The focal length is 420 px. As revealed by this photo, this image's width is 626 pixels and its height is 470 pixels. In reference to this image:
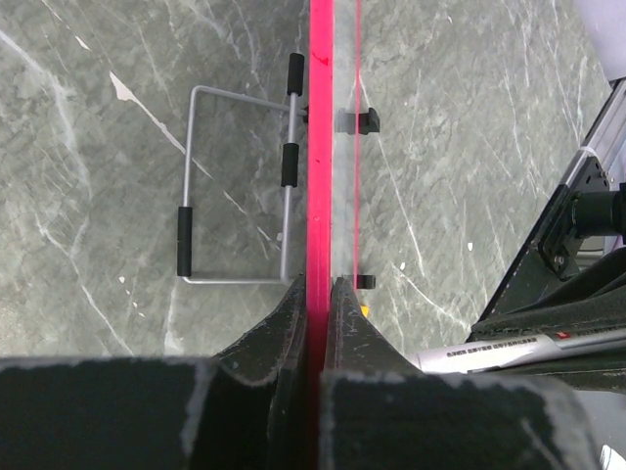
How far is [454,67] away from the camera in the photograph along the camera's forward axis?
481 mm

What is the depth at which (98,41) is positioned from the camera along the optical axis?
308 millimetres

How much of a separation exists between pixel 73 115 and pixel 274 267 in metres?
0.185

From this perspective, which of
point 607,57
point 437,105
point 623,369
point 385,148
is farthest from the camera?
point 607,57

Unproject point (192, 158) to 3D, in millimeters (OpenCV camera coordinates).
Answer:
(-94, -60, 338)

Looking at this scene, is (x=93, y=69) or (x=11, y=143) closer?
(x=11, y=143)

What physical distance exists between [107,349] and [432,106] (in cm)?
39.1

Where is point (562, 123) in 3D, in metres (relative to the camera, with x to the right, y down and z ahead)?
(0.364, -0.162, 0.588)

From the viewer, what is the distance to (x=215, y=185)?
34.7 centimetres

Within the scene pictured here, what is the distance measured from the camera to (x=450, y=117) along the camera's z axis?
1.562 ft

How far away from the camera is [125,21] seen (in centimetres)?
31.7

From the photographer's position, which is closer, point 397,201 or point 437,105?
point 397,201

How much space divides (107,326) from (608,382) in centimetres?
30.2

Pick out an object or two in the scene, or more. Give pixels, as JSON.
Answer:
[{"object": "wire stand", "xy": [232, 196]}]

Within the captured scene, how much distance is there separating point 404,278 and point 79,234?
29.6 centimetres

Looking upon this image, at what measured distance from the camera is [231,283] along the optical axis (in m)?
0.352

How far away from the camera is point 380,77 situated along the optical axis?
42.6 cm

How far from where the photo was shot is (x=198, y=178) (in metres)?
0.340
